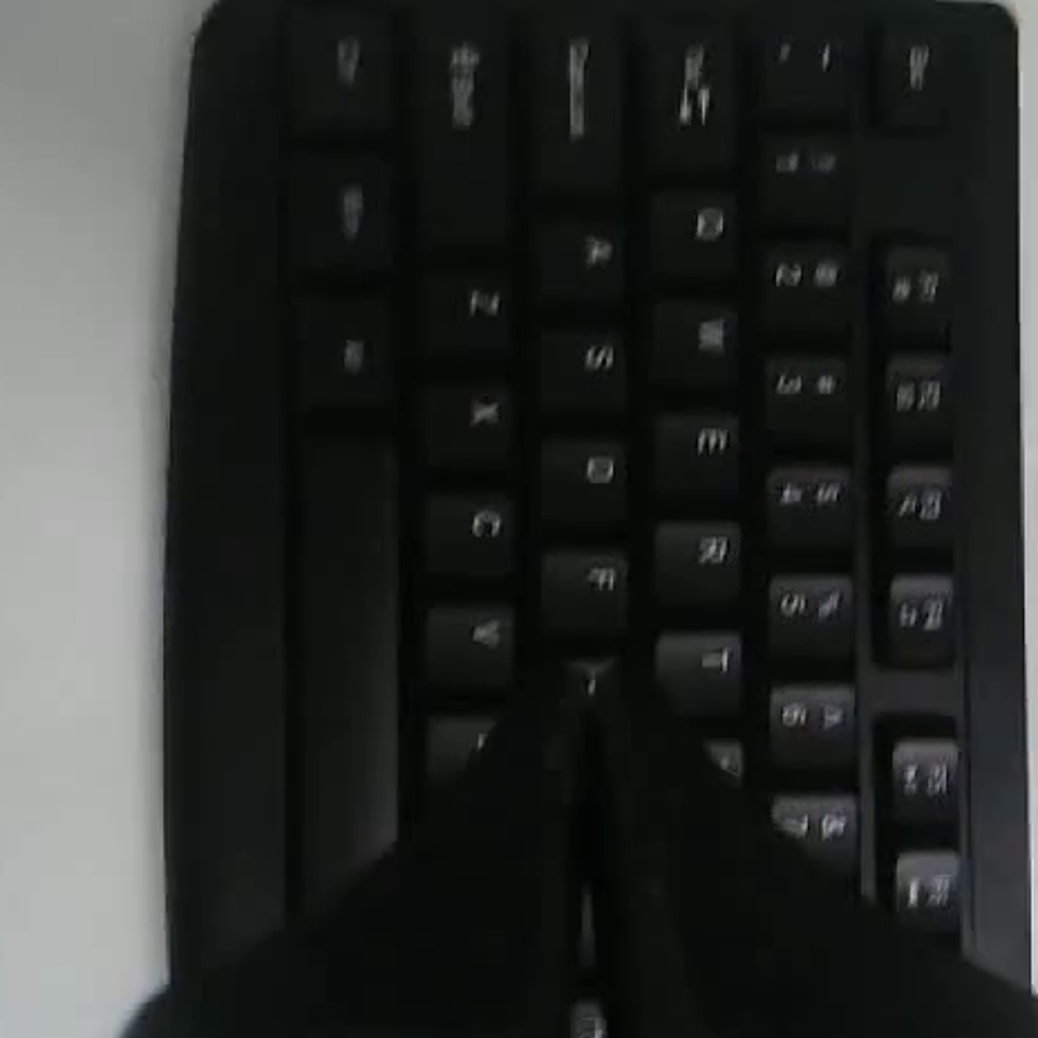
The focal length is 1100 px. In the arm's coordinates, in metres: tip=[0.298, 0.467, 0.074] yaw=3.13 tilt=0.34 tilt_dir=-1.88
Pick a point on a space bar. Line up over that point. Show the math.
Space bar: at (345, 743)
Going straight down, the gripper lands at: (539, 682)
Offset right in the picture ≈ -0.032 m
Offset up in the picture ≈ -0.010 m
Picture right, in the arm's axes = (cos(yaw), sin(yaw)) = (cos(3.13), sin(3.13)) = (-1.000, 0.012)
Picture up, in the arm's axes = (-sin(yaw), cos(yaw)) = (-0.012, -1.000)
Move = offset right × picture right + offset up × picture up = -0.032 × (-1.000, 0.012) + (-0.010) × (-0.012, -1.000) = (0.032, 0.010) m
Target = tip + move = (0.298, 0.467) + (0.032, 0.010) = (0.330, 0.477) m
Length of the move = √(0.032² + 0.010²) = 0.034 m
Lined up before moving (within 0.02 m)? 0.034 ≥ 0.02, so no
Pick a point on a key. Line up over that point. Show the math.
Key: at (341, 195)
Going straight down, the gripper lands at: (539, 682)
Offset right in the picture ≈ -0.034 m
Offset up in the picture ≈ 0.080 m
Picture right, in the arm's axes = (cos(yaw), sin(yaw)) = (cos(3.13), sin(3.13)) = (-1.000, 0.012)
Picture up, in the arm's axes = (-sin(yaw), cos(yaw)) = (-0.012, -1.000)
Move = offset right × picture right + offset up × picture up = -0.034 × (-1.000, 0.012) + 0.080 × (-0.012, -1.000) = (0.033, -0.080) m
Target = tip + move = (0.298, 0.467) + (0.033, -0.080) = (0.331, 0.387) m
Length of the move = √(0.033² + (-0.080)²) = 0.087 m
Lined up before moving (within 0.02 m)? 0.087 ≥ 0.02, so no
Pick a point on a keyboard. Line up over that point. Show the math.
Keyboard: at (600, 314)
Going straight down, the gripper lands at: (539, 682)
Offset right in the picture ≈ 0.009 m
Offset up in the picture ≈ 0.061 m
Picture right, in the arm's axes = (cos(yaw), sin(yaw)) = (cos(3.13), sin(3.13)) = (-1.000, 0.012)
Picture up, in the arm's axes = (-sin(yaw), cos(yaw)) = (-0.012, -1.000)
Move = offset right × picture right + offset up × picture up = 0.009 × (-1.000, 0.012) + 0.061 × (-0.012, -1.000) = (-0.010, -0.061) m
Target = tip + move = (0.298, 0.467) + (-0.010, -0.061) = (0.288, 0.406) m
Length of the move = √((-0.010)² + (-0.061)²) = 0.062 m
Lined up before moving (within 0.02 m)? 0.062 ≥ 0.02, so no
